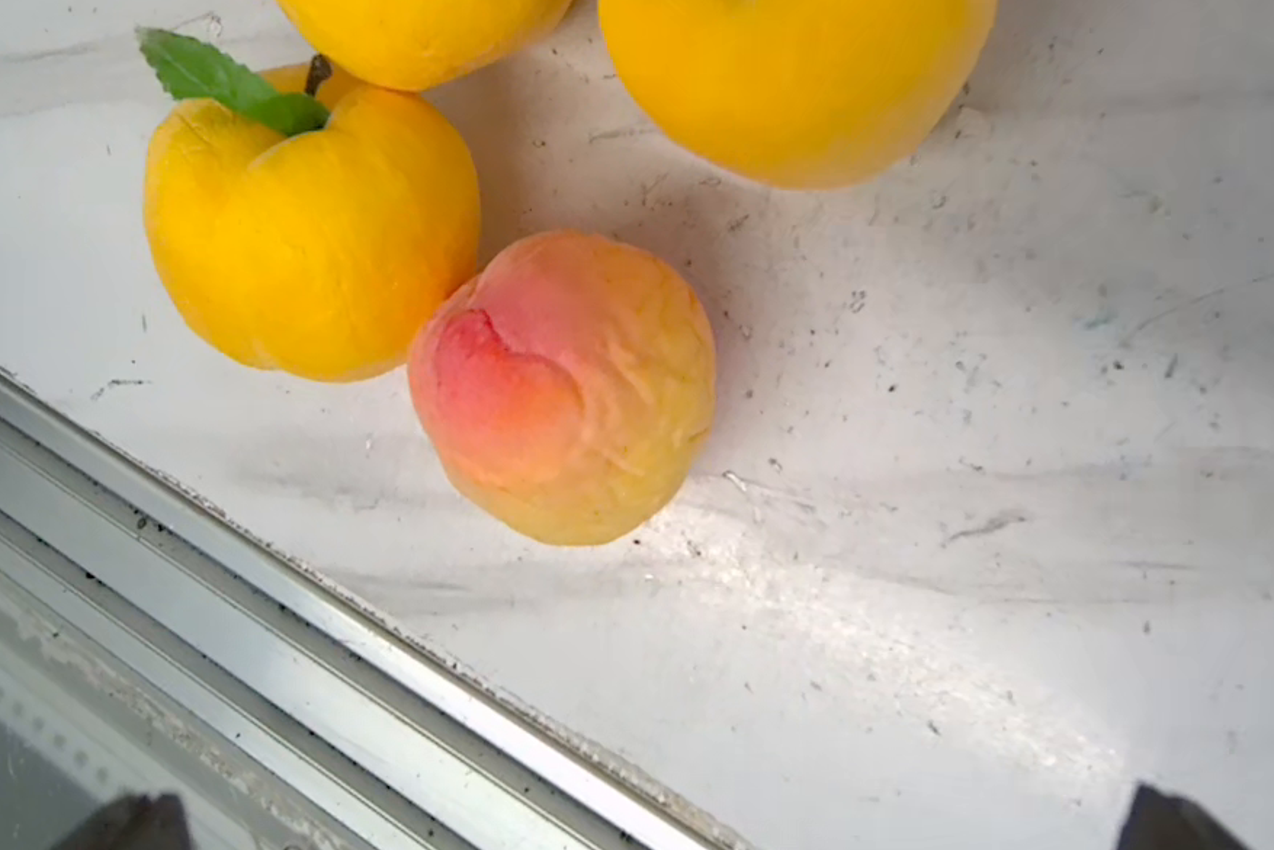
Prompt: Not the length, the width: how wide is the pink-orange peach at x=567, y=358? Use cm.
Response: 6.4

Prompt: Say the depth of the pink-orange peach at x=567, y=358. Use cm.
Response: 20.0

